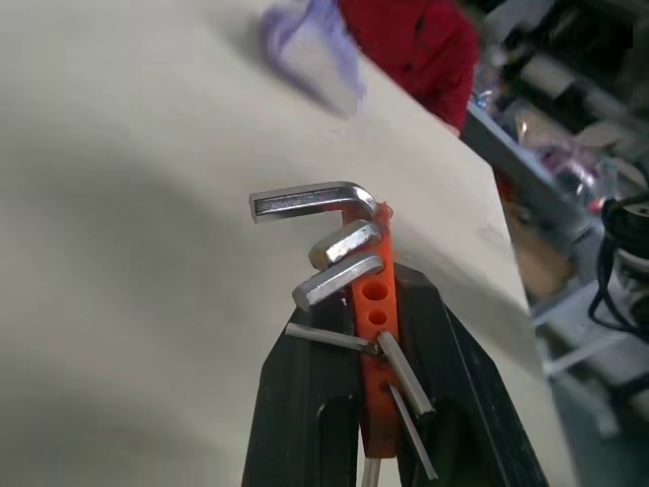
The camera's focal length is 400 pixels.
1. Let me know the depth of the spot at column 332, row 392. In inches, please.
Somewhere near 2.3 inches.
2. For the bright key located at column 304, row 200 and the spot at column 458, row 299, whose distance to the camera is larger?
Farther: the spot at column 458, row 299
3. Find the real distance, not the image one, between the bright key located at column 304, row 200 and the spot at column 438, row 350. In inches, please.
Around 1.5 inches.
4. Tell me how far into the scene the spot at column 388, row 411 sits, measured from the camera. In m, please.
That's 0.064 meters.
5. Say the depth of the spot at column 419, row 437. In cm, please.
It's about 6.1 centimeters away.
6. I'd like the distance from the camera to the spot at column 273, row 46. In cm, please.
About 33.3 centimeters.
